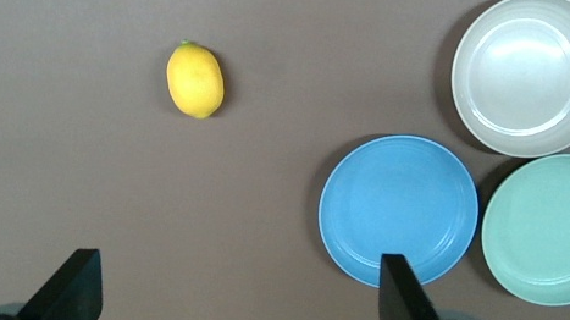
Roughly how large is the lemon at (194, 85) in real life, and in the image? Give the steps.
Physical size ≈ 8.4 cm
Edges: (194, 43), (194, 116)
Size in the image = 116 - 43 = 73 px
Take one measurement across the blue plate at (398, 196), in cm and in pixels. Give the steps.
Physical size ≈ 19.7 cm
Edges: (318, 215), (478, 204)
Size in the image = √((478 - 318)² + (215 - 204)²) = 160 px
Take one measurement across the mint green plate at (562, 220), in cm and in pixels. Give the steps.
Physical size ≈ 19.6 cm
Edges: (560, 154), (560, 304)
Size in the image = 304 - 154 = 150 px
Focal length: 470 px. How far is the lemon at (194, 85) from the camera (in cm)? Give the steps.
Depth = focal length · physical size / size in the image = 470 · 8.4 / 73 = 54.1 cm
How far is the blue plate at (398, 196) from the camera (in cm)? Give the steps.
Depth = focal length · physical size / size in the image = 470 · 19.7 / 160 = 57.9 cm
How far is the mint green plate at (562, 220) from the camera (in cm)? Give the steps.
Depth = focal length · physical size / size in the image = 470 · 19.6 / 150 = 61.4 cm
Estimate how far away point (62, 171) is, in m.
0.60
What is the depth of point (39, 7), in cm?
57.7
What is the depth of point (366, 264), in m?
0.60
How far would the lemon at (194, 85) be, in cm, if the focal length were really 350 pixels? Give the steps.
Depth = focal length · physical size / size in the image = 350 · 8.4 / 73 = 40.3 cm
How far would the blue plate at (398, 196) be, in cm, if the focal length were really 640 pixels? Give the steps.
Depth = focal length · physical size / size in the image = 640 · 19.7 / 160 = 78.8 cm
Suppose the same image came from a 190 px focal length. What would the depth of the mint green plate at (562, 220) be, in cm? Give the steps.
Depth = focal length · physical size / size in the image = 190 · 19.6 / 150 = 24.8 cm
